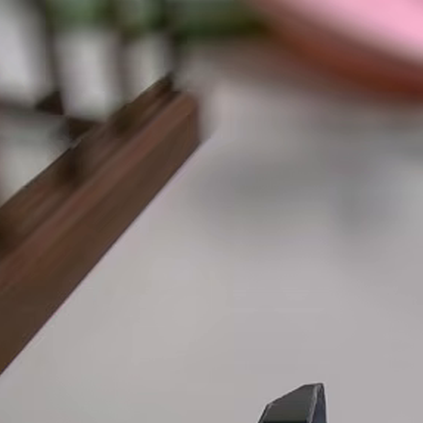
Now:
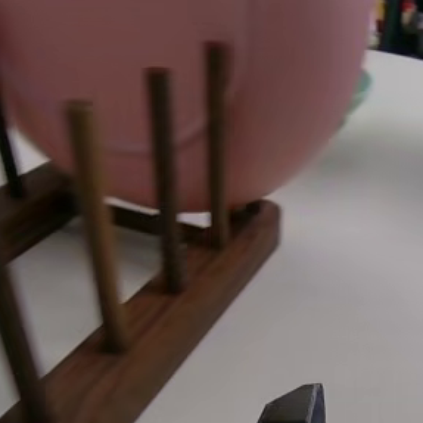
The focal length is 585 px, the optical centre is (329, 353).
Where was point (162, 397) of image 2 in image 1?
[67, 304]
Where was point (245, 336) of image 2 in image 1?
[166, 235]
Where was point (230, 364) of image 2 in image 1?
[149, 265]
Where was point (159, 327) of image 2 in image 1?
[57, 222]
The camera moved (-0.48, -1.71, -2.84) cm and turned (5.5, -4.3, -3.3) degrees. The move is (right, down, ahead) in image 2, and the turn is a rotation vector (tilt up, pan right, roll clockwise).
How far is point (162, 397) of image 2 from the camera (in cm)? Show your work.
Match in image 1: (67, 304)
Lens distortion: small
With the camera's turn undone = (67, 304) rotated by (-5.5, 4.3, 3.3) degrees = (121, 348)
Parallax in y = 348 − 397 = -49 px
Pixels from centre = 348 − 353 = -5 px
Depth = (focal length × move down − pixels from centre × move ahead) / parallax = (585 × (-1.71) − (-5) × (-2.84)) / (-49) = (-1000.35 − 14.2) / (-49) = -1014.55 / (-49) = 20.7 cm
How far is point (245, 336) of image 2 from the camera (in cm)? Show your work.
Match in image 1: (166, 235)
Lens distortion: small
With the camera's turn undone = (166, 235) rotated by (-5.5, 4.3, 3.3) degrees = (220, 286)
Parallax in y = 286 − 336 = -50 px
Pixels from centre = 286 − 353 = -67 px
Depth = (focal length × move down − pixels from centre × move ahead) / parallax = (585 × (-1.71) − (-67) × (-2.84)) / (-50) = (-1000.35 − 190.28) / (-50) = -1190.63 / (-50) = 23.8 cm
